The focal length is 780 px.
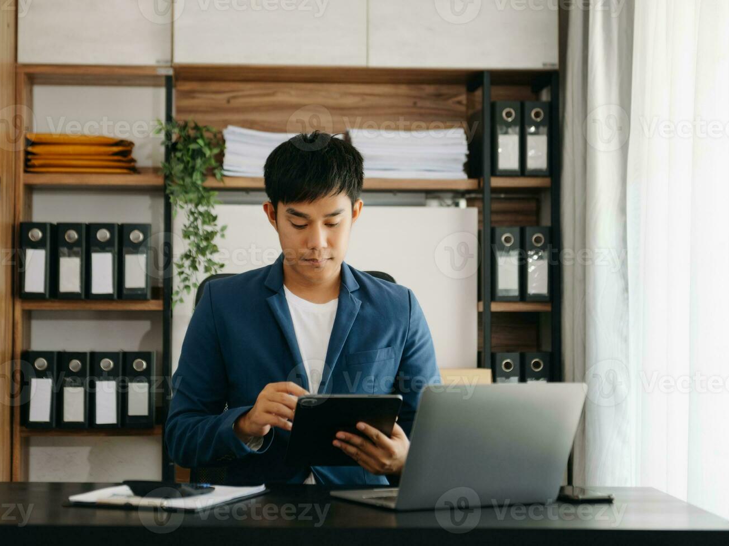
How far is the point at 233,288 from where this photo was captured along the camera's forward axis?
165cm

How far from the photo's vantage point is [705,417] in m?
1.88

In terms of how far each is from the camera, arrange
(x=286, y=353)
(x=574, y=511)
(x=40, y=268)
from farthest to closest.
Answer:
(x=40, y=268)
(x=286, y=353)
(x=574, y=511)

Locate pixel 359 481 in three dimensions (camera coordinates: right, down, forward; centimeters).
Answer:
(-1, 42, 158)

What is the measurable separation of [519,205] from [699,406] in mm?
1436

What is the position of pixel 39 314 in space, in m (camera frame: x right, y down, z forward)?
(-1.25, 0.16, 3.00)

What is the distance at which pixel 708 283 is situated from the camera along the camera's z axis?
188 cm

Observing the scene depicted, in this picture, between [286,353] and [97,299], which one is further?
[97,299]

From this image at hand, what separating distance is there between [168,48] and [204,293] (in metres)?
1.49

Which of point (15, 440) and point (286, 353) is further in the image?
point (15, 440)

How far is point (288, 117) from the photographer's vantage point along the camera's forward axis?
121 inches

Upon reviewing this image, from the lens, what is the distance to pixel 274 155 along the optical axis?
5.25 ft

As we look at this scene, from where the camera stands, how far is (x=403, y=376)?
5.41 ft

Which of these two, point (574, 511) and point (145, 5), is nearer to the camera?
point (574, 511)

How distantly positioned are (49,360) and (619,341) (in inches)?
75.8

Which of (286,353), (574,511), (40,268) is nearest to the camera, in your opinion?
(574,511)

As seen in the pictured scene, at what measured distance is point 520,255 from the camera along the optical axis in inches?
115

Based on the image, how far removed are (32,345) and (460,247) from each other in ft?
5.52

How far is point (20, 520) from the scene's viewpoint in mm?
998

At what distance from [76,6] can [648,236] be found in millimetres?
2099

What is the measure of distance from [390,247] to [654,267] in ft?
3.20

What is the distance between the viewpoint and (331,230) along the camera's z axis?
1554 millimetres

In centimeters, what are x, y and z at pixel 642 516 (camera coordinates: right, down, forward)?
(39, 35, 112)
